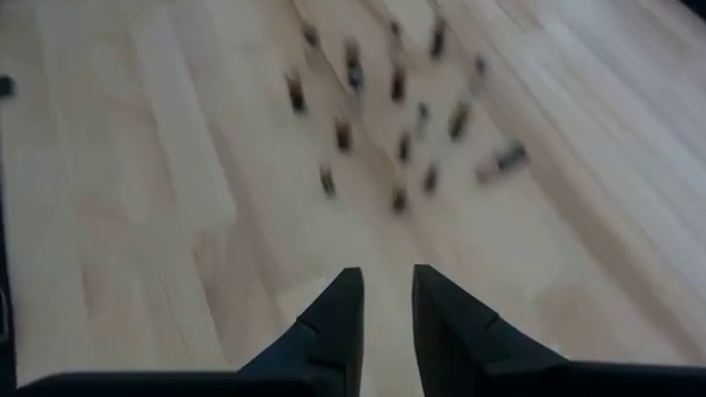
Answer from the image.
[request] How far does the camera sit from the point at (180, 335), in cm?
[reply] ~30.5 centimetres.
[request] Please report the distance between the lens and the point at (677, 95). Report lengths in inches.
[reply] ~16.1 inches.
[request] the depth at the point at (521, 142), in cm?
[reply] ~38.4 centimetres.
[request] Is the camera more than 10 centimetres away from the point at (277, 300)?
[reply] Yes.
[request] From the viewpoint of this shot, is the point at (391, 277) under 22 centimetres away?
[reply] No.
